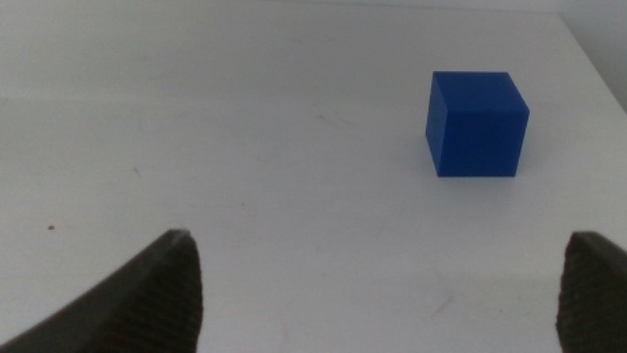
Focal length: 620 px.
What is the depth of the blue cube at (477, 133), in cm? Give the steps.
Actual size ≈ 6.8 cm
Endpoints: (477, 73), (477, 175)
Size in pixels = 175 - 73 = 102 px
Depth = focal length × actual size / size in pixels = 620 × 6.8 / 102 = 41.3 cm
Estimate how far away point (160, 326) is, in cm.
9.5
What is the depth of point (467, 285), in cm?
33.4
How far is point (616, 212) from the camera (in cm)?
39.2
